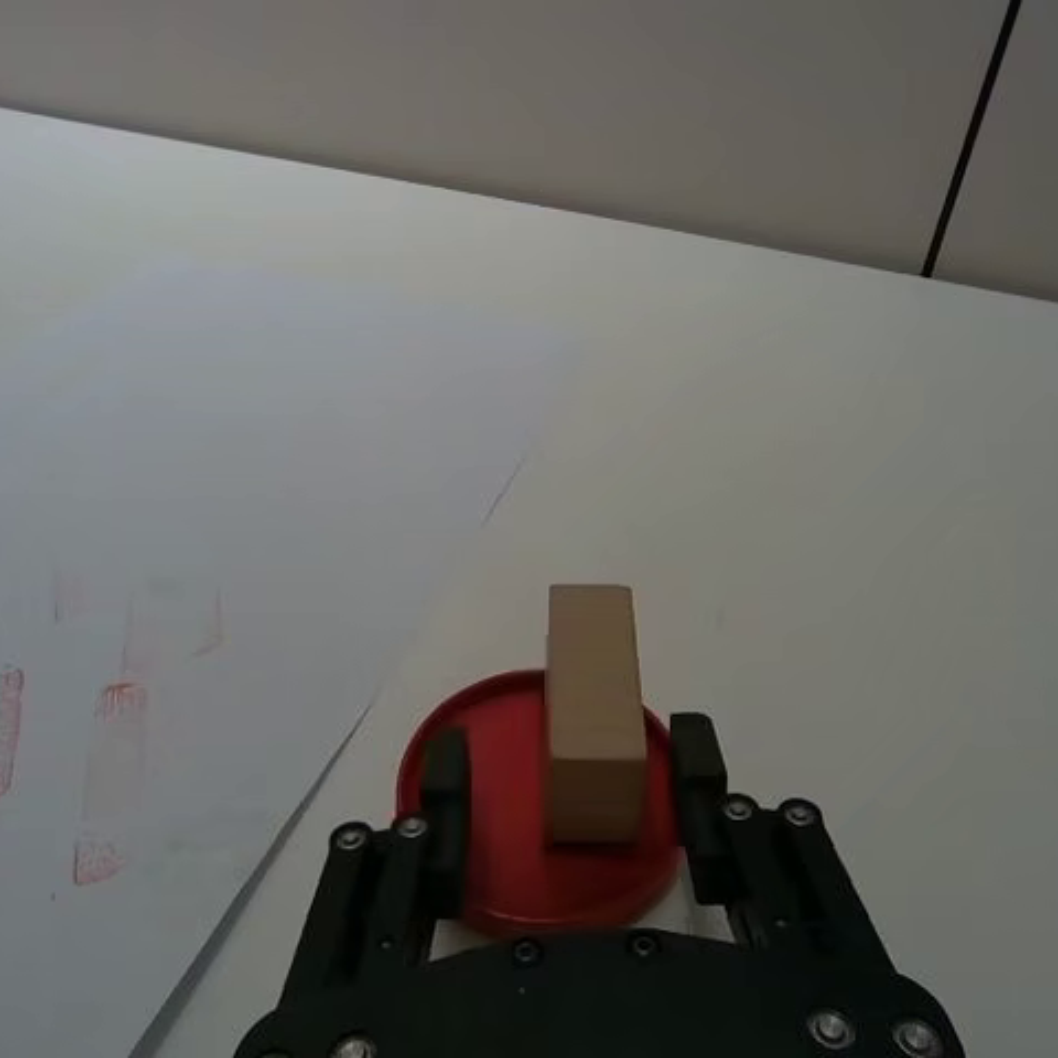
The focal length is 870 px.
- the stamp span across: 1.9 cm
- approx. length of the stamp: 5.3 cm
- camera depth of the stamp: 17.1 cm
